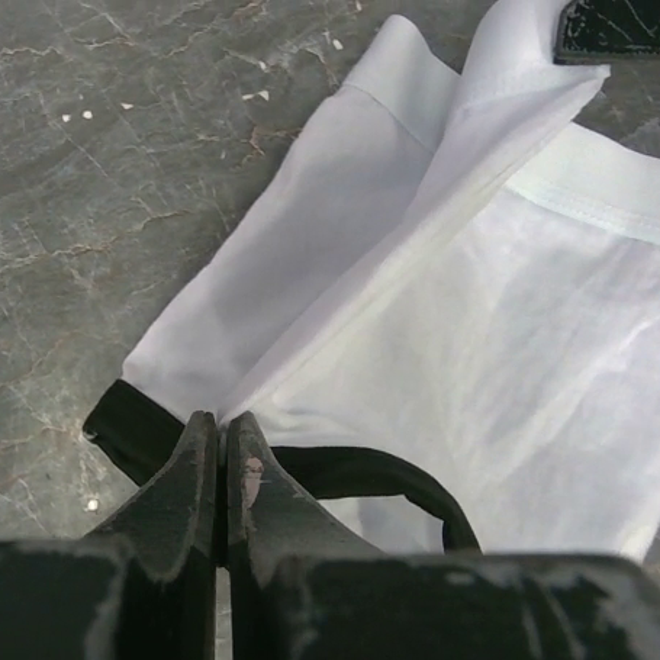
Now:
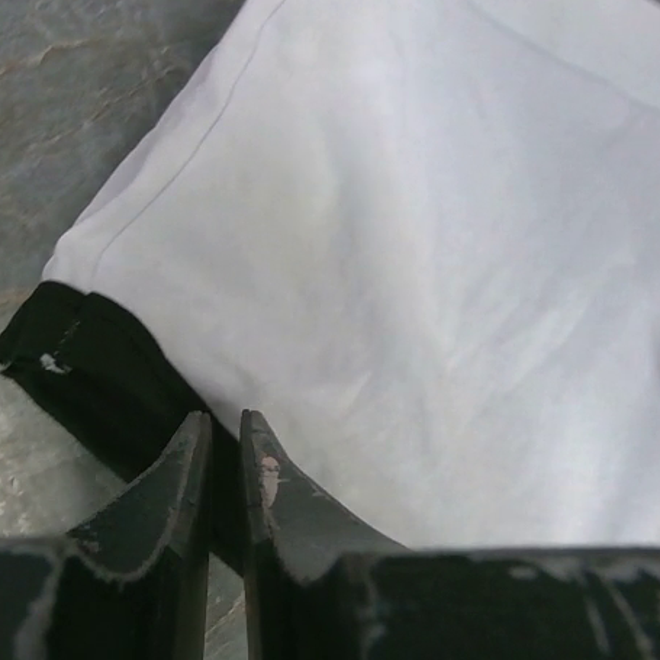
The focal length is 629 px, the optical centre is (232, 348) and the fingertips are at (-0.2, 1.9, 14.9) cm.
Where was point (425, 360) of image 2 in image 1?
[431, 456]
